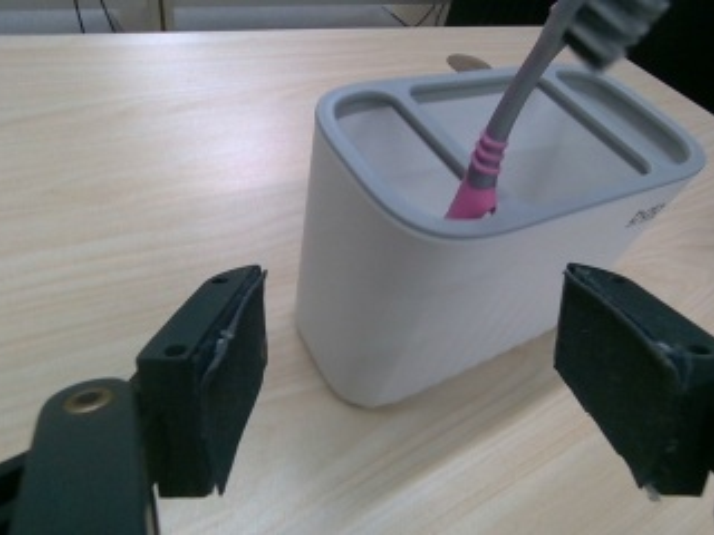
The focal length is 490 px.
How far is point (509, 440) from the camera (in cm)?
21.5
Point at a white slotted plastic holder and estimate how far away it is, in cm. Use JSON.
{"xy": [429, 290], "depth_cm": 14.5}
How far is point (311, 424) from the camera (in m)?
0.201
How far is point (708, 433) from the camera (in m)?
0.069
